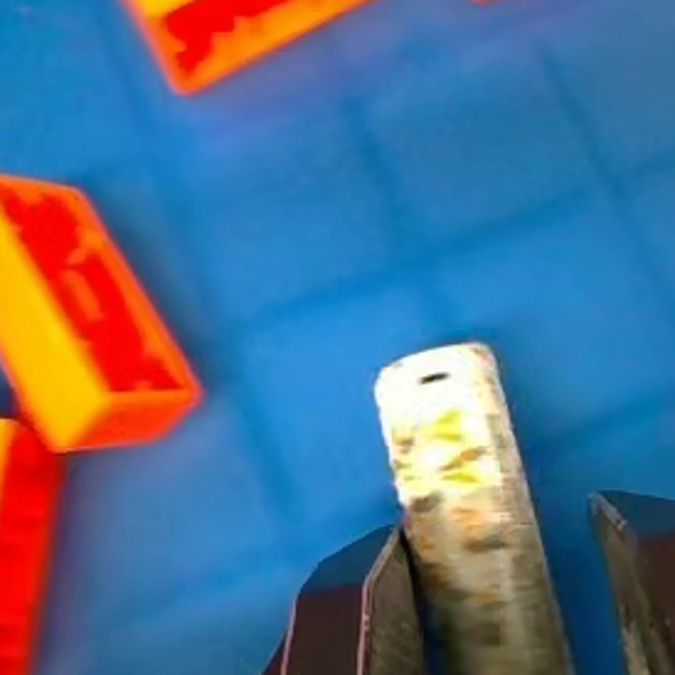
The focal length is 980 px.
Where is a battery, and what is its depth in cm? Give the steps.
Position in the image: (474, 535)
Edge pixels: (424, 596), (546, 565)
Apparent size = √((546 - 424)² + (596 - 565)²) = 126 px
Actual size ≈ 1.3 cm
Distance = focal length · actual size / apparent size = 980 · 1.3 / 126 = 10.1 cm
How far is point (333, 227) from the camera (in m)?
0.119
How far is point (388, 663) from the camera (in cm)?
7.9
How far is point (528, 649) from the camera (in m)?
0.100
